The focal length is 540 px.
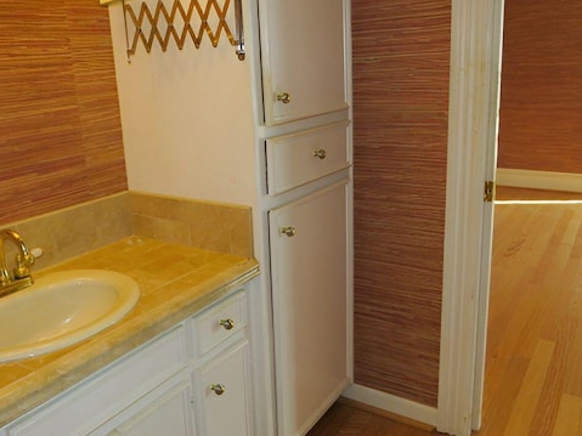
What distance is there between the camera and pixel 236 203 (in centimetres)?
160

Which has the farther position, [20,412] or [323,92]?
[323,92]

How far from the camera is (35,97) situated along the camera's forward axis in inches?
59.9

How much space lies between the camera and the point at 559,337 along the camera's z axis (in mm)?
2770

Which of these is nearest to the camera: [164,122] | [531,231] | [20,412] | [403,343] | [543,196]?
[20,412]

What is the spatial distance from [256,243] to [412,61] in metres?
0.81

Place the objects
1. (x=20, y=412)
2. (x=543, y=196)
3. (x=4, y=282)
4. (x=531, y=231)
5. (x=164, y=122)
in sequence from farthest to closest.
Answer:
(x=543, y=196)
(x=531, y=231)
(x=164, y=122)
(x=4, y=282)
(x=20, y=412)

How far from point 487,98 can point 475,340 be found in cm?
86

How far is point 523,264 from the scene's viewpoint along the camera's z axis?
144 inches

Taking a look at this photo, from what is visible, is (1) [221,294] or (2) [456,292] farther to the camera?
(2) [456,292]

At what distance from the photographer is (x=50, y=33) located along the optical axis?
153 cm

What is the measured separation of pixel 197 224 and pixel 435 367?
3.47 feet

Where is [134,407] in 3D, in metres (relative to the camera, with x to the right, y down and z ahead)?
(-0.37, 0.45, 1.28)

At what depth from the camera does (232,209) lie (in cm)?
160

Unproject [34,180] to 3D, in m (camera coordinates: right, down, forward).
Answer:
(-0.75, -0.11, 1.55)

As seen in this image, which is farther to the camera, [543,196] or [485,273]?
[543,196]

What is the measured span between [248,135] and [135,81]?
1.58 feet

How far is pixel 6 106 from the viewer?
4.75 ft

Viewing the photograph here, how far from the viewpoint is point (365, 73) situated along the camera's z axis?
1899 mm

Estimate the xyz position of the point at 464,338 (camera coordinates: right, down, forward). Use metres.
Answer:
(0.62, 0.43, 1.97)

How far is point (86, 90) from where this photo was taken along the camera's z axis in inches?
65.6

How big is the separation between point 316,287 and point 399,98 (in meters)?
0.71

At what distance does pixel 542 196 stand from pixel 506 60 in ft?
4.56
